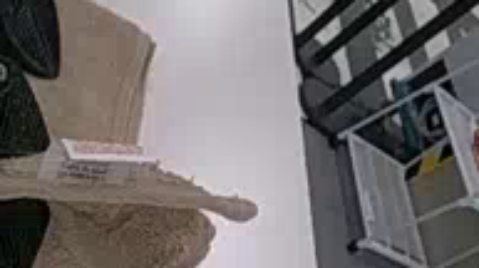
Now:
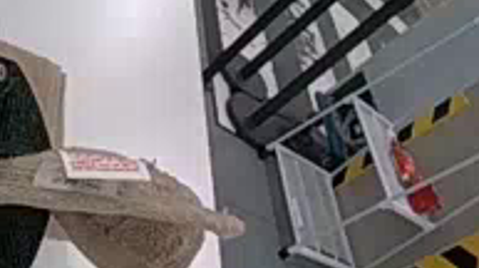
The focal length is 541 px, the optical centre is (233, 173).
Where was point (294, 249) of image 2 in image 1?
[363, 243]
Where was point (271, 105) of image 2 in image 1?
[344, 92]
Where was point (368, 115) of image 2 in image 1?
[449, 105]
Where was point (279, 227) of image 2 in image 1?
[348, 218]
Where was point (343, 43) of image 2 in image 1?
[423, 30]
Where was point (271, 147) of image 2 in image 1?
[343, 136]
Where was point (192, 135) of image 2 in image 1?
[284, 122]
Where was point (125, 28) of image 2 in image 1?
[214, 3]
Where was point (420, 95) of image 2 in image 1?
out of view
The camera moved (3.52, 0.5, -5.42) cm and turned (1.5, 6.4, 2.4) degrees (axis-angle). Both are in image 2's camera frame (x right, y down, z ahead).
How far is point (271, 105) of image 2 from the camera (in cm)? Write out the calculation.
Same point in image 1: (344, 92)
Lens distortion: small
Without the rotation = (344, 92) rotated by (-1.5, -6.4, -2.4) degrees = (279, 104)
Parallax in x = 279 - 271 = 8 px, too small to triangulate
Depth by eye ≈ 236.7 cm
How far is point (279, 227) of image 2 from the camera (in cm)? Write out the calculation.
Same point in image 1: (348, 218)
Lens distortion: small
Without the rotation = (348, 218) rotated by (-1.5, -6.4, -2.4) degrees = (288, 228)
Parallax in x = 288 - 279 = 9 px, too small to triangulate
Depth by eye ≈ 223.0 cm
